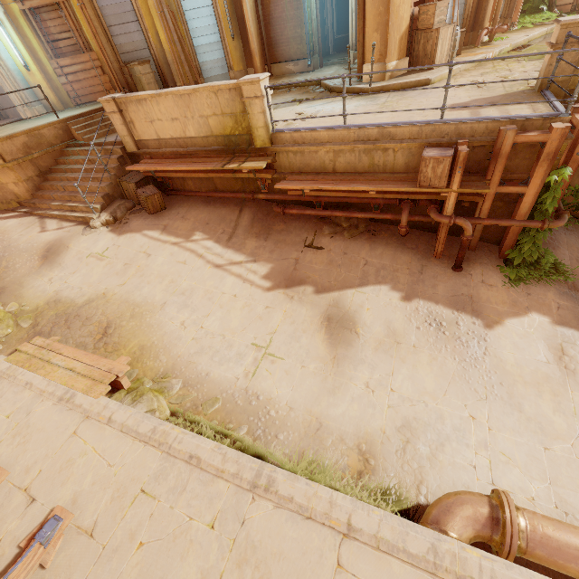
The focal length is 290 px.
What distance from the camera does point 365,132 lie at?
660 centimetres

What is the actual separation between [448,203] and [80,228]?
33.4 feet

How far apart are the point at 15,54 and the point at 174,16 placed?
5.91m

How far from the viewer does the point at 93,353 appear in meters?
6.02

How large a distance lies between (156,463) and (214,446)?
2.68 ft

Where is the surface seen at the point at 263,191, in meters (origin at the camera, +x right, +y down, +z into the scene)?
(-0.76, -2.89, 8.53)

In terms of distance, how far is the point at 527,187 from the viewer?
587cm

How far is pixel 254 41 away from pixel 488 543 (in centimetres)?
1604

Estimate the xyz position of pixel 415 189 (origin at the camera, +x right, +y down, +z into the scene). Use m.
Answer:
(2.73, -2.16, 6.27)

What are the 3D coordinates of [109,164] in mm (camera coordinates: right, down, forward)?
(-5864, -4091, 9453)

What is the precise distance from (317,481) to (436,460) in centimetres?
198

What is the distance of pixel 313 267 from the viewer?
7.52m

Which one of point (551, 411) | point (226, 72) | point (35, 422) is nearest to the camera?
point (35, 422)

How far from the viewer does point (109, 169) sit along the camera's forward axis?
9250 millimetres

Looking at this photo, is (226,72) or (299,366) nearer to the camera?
(299,366)

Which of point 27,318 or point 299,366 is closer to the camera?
point 299,366

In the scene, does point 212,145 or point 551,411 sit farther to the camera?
point 212,145

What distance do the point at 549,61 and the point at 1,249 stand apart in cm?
1464

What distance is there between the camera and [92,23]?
10.8 meters

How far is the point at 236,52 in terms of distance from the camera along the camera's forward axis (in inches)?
500

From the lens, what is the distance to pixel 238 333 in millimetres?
6438

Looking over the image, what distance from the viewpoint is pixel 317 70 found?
40.3 ft

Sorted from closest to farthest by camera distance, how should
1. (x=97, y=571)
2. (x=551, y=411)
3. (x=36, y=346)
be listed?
(x=97, y=571) → (x=551, y=411) → (x=36, y=346)
